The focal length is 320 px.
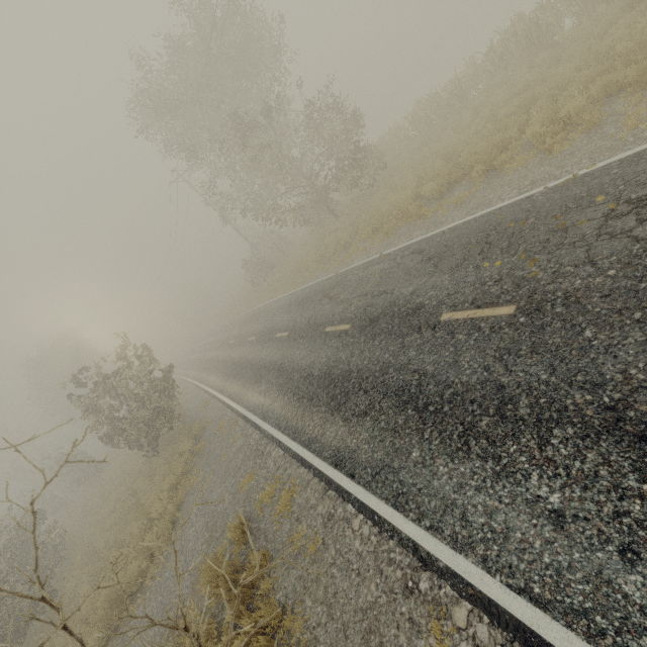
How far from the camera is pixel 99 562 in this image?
42.2 feet

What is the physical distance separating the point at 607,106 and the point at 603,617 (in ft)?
32.5

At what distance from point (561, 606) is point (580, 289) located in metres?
3.73

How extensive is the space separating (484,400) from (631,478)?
175 cm

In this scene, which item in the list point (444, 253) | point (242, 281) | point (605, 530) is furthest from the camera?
point (242, 281)

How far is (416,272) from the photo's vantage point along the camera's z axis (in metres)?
8.74

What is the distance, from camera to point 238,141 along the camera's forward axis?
1736 centimetres

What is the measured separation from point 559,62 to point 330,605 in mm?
17388

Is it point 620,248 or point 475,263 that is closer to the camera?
point 620,248

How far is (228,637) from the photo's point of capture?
7.90 feet

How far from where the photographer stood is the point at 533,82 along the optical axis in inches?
453

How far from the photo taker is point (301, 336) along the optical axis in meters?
12.4

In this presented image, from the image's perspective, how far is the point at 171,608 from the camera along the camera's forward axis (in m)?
7.97

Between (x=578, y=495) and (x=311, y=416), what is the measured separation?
566 cm

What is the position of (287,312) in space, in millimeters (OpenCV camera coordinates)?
(-1839, -544, 16578)

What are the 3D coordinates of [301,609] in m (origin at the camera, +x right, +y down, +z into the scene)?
(-0.33, 4.33, 4.91)

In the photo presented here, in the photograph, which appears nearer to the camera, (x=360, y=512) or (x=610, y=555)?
(x=610, y=555)

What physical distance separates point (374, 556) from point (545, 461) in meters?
2.69

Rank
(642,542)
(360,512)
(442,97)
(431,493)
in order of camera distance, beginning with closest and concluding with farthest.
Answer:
(642,542)
(431,493)
(360,512)
(442,97)

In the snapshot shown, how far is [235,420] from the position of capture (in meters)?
12.7

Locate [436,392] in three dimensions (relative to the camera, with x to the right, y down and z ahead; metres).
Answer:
(1.87, 1.15, 5.36)

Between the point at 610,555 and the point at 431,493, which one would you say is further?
the point at 431,493

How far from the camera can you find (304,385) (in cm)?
942
